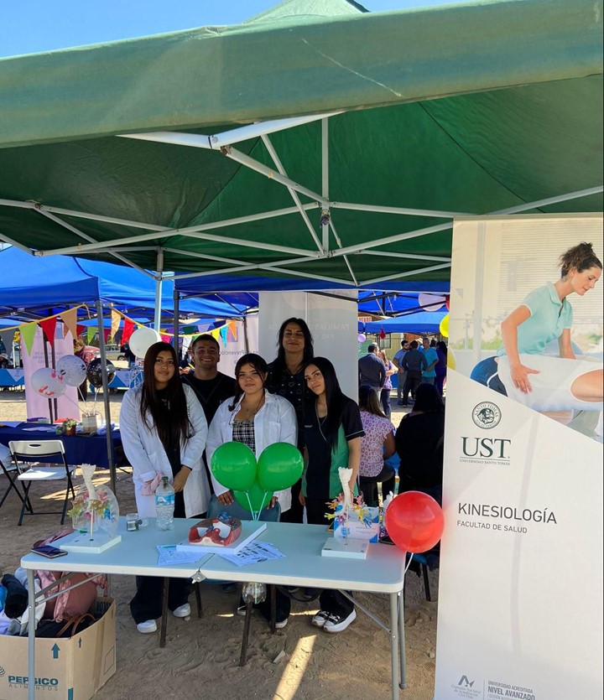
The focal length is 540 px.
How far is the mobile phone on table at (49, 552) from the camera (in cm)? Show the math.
Endpoints: (33, 546), (64, 556)
True size ≈ 13.5 cm
Size in pixels = √((64 - 33)² + (556 - 546)²) = 33 px
Distance from the camera = focal length × true size / size in pixels = 540 × 13.5 / 33 = 220.9 cm
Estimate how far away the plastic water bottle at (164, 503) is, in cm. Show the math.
Endpoints: (164, 476), (164, 530)
True size ≈ 25.3 cm
Size in pixels = 530 - 476 = 54 px
Distance from the camera = focal length × true size / size in pixels = 540 × 25.3 / 54 = 253.0 cm
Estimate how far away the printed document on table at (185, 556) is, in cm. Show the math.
Endpoints: (157, 556), (207, 553)
True size ≈ 20.6 cm
Size in pixels = √((207 - 157)² + (556 - 553)²) = 50 px
Distance from the camera = focal length × true size / size in pixels = 540 × 20.6 / 50 = 222.5 cm
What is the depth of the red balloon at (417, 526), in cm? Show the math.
Endpoints: (414, 491), (414, 554)
True size ≈ 23.9 cm
Size in pixels = 554 - 491 = 63 px
Distance from the camera = focal length × true size / size in pixels = 540 × 23.9 / 63 = 204.9 cm
